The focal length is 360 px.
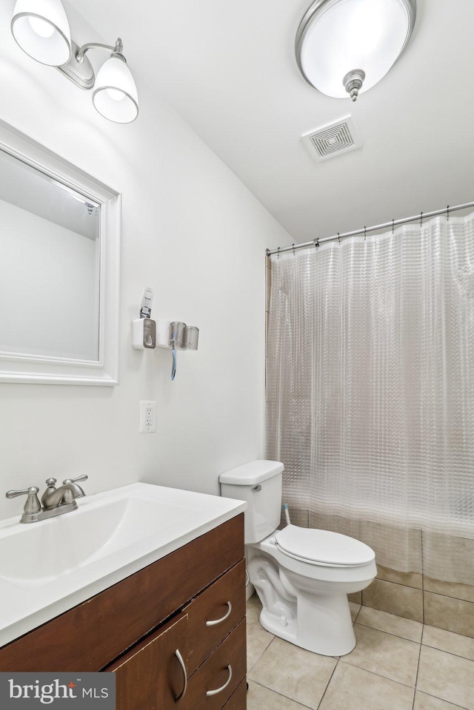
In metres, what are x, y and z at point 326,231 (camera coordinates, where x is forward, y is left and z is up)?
(2.73, -0.68, 0.94)

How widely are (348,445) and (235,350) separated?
812 mm

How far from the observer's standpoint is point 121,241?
1.27 meters

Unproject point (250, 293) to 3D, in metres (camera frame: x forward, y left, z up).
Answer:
(2.15, -0.08, 0.37)

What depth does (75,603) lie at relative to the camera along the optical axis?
1.88 ft

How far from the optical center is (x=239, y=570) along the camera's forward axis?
1.04 meters

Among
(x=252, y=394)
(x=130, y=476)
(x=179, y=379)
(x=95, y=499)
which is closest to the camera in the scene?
(x=95, y=499)

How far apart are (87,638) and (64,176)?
1164mm

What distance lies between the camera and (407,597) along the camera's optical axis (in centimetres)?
186

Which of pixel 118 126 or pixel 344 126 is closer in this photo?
pixel 118 126

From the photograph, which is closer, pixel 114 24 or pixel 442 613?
pixel 114 24

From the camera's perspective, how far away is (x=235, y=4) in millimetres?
1161

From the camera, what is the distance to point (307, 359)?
7.04 ft

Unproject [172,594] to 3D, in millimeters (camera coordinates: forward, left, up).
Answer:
(769, 138, -518)

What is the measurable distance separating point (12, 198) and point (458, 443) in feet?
6.66

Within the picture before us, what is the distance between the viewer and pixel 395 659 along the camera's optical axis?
1.57 metres

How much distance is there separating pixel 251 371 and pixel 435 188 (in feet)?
5.14

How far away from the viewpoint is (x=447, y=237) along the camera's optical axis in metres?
1.82

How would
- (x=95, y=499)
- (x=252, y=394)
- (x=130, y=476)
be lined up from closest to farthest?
(x=95, y=499) → (x=130, y=476) → (x=252, y=394)

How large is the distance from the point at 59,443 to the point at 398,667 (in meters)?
1.69

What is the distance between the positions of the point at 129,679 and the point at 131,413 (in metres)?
0.75

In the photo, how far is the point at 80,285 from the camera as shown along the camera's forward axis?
114 centimetres
